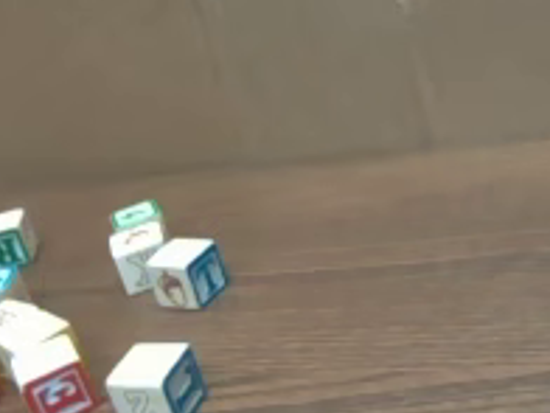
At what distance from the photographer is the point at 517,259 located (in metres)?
0.484

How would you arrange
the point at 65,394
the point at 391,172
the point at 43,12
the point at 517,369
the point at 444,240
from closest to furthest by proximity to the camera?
the point at 517,369
the point at 65,394
the point at 444,240
the point at 391,172
the point at 43,12

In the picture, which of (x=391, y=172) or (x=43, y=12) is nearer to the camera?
(x=391, y=172)

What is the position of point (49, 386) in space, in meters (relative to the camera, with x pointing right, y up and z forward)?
(-0.107, -0.087, 0.461)

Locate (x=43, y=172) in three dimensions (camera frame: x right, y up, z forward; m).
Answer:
(-0.192, 0.029, 0.801)

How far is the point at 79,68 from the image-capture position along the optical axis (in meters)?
0.733

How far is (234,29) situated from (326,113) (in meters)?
0.090

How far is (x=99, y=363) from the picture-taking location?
51.1cm

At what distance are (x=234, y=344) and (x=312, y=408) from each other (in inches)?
3.19

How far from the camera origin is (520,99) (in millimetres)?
608

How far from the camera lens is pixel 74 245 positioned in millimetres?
665

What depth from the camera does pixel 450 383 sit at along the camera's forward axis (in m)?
0.408

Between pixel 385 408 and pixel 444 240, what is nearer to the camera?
pixel 385 408

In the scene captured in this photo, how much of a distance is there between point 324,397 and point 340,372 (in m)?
0.019

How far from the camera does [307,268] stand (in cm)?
54.0

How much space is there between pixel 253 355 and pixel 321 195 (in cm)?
17.8

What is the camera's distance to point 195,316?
0.526m

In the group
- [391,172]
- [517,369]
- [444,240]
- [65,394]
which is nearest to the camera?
[517,369]

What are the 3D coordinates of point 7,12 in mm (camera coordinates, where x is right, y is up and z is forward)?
(-204, 150, 732)

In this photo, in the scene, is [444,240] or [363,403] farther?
[444,240]

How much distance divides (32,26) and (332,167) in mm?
262

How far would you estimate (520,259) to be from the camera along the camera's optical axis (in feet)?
1.585

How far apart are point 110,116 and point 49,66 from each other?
0.203 ft
